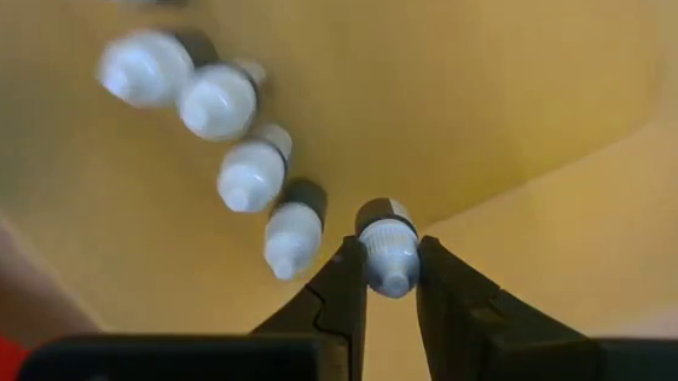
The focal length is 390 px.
Question: Is a tiny white-capped bottle in the frame?
Answer: yes

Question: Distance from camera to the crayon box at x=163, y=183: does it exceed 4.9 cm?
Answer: I can't tell, because I don't see any crayon box.

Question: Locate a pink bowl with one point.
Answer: I don't see a pink bowl.

